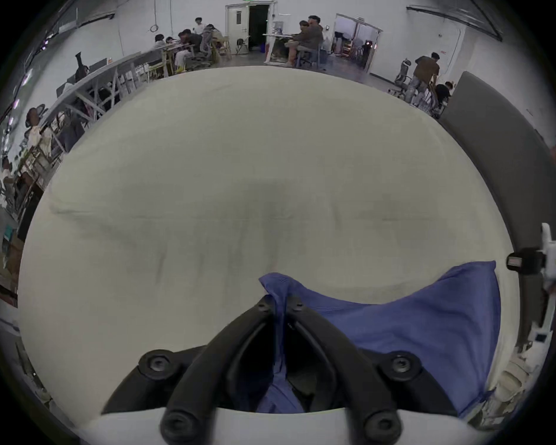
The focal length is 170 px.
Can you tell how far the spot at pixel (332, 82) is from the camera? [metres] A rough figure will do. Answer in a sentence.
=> The distance from the camera to the spot at pixel (332, 82) is 0.56 m.
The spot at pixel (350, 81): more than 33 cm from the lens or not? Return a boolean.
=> True
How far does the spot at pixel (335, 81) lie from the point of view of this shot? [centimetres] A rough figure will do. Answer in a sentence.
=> The spot at pixel (335, 81) lies at roughly 58 cm from the camera.
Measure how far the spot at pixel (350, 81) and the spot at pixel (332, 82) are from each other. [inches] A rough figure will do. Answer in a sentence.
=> The actual distance between the spot at pixel (350, 81) and the spot at pixel (332, 82) is close to 8 in.
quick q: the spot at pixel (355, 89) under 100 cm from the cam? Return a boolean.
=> True
